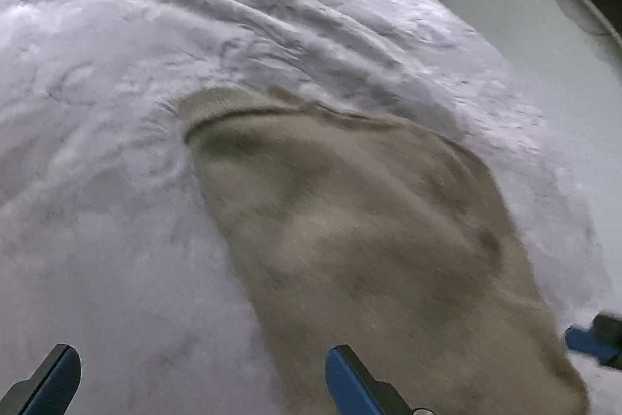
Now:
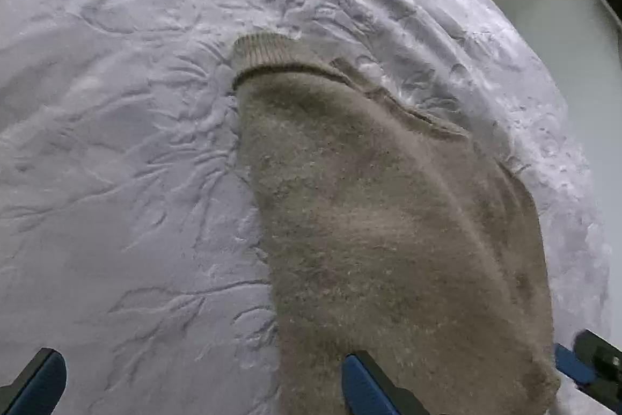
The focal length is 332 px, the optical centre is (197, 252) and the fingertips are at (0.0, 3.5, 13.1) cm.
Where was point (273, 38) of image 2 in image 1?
[208, 94]
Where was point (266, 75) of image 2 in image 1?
[207, 128]
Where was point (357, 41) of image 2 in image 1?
[293, 67]
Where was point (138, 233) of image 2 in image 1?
[133, 277]
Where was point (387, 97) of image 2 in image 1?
[321, 108]
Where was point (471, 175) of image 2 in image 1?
[415, 156]
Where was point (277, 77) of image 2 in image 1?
[215, 127]
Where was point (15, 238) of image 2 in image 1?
[26, 299]
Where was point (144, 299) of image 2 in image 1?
[148, 329]
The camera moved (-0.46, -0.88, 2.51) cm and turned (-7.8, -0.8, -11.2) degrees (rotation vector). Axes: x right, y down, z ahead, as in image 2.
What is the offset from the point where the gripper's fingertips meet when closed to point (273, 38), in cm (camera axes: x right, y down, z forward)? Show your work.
Match in image 1: (208, 94)
Lens distortion: too large to triangulate
Estimated depth ≈ 14.5 cm
Right of the camera ≈ 4.0 cm
Down from the camera ≈ -11.3 cm
Offset = (right, down, depth) - fingertips = (4.0, -11.3, 14.5) - (0.0, 3.5, 13.1) = (4.0, -14.8, 1.4) cm
If I closed now, would that point be between the fingertips? no
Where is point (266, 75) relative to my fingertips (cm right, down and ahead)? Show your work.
Match in image 1: (207, 128)
Lens distortion: too large to triangulate
Estimated depth ≈ 13.9 cm
Right of the camera ≈ 3.3 cm
Down from the camera ≈ -8.4 cm
Offset = (right, down, depth) - fingertips = (3.3, -8.4, 13.9) - (0.0, 3.5, 13.1) = (3.3, -11.9, 0.8) cm
If I closed now, would that point be between the fingertips? no
